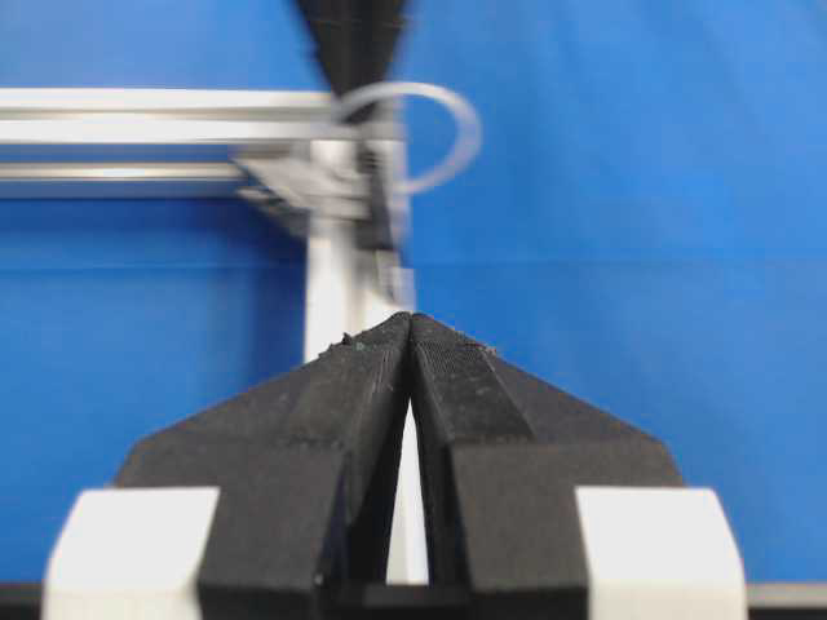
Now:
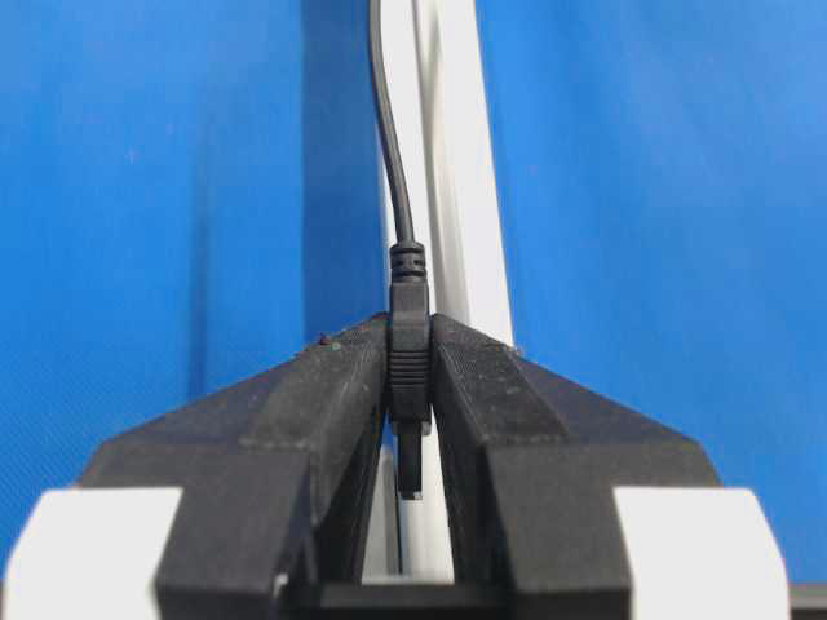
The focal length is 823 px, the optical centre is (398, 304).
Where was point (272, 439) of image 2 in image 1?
on the gripper
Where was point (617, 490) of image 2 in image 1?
on the gripper
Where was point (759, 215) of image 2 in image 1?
out of view
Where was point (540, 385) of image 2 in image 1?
on the gripper
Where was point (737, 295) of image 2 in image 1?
out of view
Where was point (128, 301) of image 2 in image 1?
out of view
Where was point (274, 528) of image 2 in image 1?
on the gripper
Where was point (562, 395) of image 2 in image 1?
on the gripper
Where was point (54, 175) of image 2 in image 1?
out of view
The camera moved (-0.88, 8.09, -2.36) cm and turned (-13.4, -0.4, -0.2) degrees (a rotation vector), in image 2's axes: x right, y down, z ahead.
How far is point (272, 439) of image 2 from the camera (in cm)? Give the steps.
In image 1: it moves with the camera, so can't triangulate
Depth ≈ 7.7 cm
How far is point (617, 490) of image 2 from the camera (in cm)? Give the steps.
In image 1: it moves with the camera, so can't triangulate
Depth ≈ 6.8 cm
